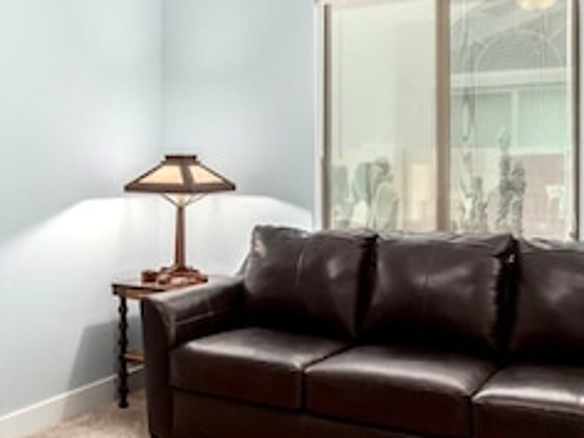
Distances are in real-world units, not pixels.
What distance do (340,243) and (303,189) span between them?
2.28 feet

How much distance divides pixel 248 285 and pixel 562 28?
180 centimetres

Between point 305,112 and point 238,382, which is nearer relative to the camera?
point 238,382

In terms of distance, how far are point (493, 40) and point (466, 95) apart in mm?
274

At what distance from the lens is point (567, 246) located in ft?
10.5

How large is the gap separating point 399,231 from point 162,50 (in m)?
1.70

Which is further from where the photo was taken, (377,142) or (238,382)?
(377,142)

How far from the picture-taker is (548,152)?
3.62m

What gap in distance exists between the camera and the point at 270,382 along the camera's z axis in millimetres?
2933

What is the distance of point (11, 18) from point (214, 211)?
156cm

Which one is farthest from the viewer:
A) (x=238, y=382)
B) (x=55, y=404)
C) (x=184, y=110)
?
(x=184, y=110)

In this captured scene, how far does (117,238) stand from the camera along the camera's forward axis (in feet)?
13.3

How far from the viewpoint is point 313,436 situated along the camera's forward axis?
2.89 m

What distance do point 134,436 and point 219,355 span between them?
0.75 metres

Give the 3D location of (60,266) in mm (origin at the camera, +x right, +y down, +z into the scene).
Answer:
(-1134, 228, 3641)

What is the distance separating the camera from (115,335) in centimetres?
404

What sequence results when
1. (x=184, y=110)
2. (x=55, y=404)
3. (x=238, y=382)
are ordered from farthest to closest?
(x=184, y=110) > (x=55, y=404) > (x=238, y=382)

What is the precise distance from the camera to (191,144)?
4.31m

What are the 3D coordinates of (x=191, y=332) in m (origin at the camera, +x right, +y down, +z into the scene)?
(-0.43, 0.48, 3.24)

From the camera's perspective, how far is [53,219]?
3561 millimetres

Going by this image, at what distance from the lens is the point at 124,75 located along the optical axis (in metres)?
4.02

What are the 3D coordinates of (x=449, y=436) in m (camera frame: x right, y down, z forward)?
(0.50, 0.72, 2.69)

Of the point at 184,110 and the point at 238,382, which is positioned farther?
the point at 184,110
